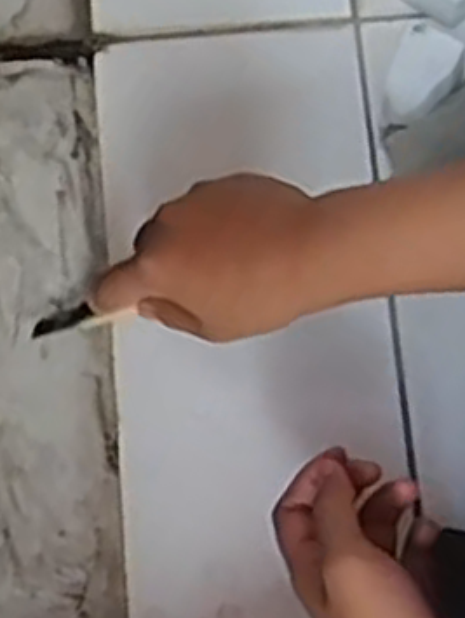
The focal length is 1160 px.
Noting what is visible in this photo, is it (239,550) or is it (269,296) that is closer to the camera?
(269,296)

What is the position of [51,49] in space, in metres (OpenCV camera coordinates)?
(-0.102, -0.147, 0.666)

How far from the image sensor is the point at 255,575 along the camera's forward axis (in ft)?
1.911

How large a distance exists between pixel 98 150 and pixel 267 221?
165 mm

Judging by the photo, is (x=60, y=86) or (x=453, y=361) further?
(x=60, y=86)

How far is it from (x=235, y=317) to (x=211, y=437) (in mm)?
96

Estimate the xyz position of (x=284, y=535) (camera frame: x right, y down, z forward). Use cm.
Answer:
(2.3, 10.0, 51.6)

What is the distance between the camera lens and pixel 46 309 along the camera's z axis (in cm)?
63.1

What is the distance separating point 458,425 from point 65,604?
217 mm

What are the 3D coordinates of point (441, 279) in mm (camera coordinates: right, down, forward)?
(84, -12, 461)

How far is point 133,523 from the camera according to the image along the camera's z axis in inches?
23.20

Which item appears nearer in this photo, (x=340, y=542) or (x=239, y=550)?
(x=340, y=542)

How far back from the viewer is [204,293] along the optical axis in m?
0.526

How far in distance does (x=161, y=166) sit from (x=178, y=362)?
4.19 inches

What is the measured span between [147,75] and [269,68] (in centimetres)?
6.7

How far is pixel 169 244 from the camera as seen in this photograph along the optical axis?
1.746ft

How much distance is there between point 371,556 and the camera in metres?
0.459

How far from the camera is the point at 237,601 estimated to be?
0.579 meters

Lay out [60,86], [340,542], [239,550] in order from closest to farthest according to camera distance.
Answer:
[340,542], [239,550], [60,86]

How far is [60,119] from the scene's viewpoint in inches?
25.98

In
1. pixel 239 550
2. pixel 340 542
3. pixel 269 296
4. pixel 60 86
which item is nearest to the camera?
pixel 340 542

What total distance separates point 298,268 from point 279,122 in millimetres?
153

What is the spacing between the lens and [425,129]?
23.18 inches
